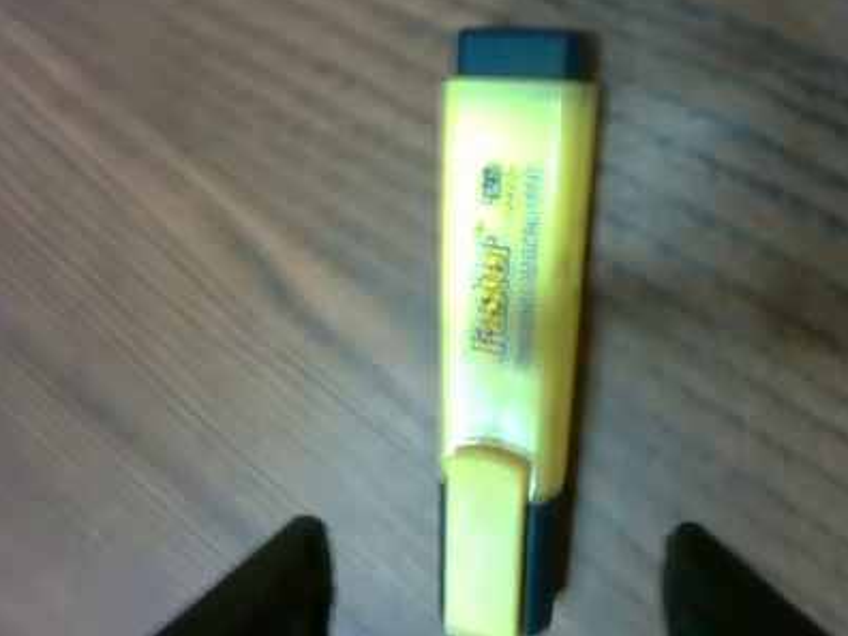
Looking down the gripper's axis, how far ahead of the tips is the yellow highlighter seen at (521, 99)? 1.7 inches.
